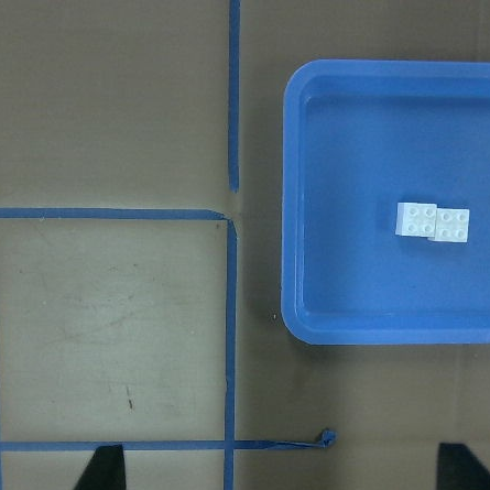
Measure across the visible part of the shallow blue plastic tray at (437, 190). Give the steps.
True span ≈ 26.3 cm
Opposite edges: (437, 63), (437, 341)
Span in pixels = 341 - 63 = 278 px
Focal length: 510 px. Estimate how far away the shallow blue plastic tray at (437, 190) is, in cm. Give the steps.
Distance from the camera = focal length * true span / span in pixels = 510 * 26.3 / 278 = 48.2 cm
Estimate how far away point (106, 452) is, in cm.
13.8
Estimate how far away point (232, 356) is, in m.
0.525
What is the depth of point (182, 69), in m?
0.489
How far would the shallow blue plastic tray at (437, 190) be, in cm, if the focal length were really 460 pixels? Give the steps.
Distance from the camera = focal length * true span / span in pixels = 460 * 26.3 / 278 = 43.5 cm
